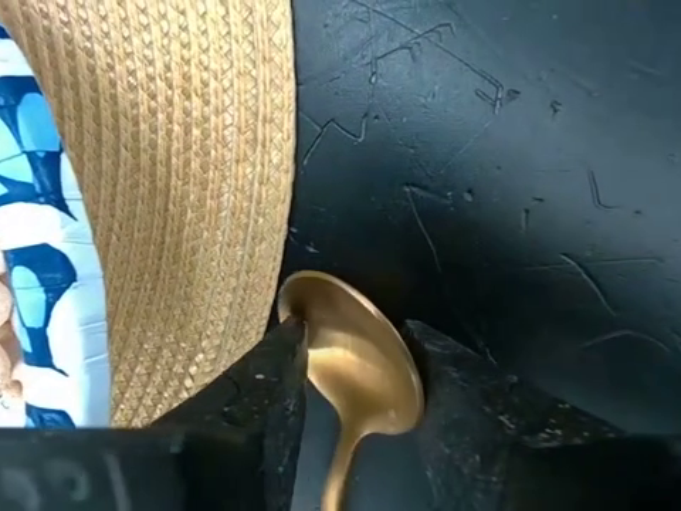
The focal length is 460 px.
What is the distance between the camera and the spot at <217, 56>? Roughly is fine. Don't use digits.

ten centimetres

Could you estimate how far the spot at <556, 87> is from the camera? Roughly is fine. Don't use digits.

ten centimetres

Work out how far the spot at <450, 283> is from the camera's viewpoint. Roughly is fine. Don't use digits.

eleven centimetres

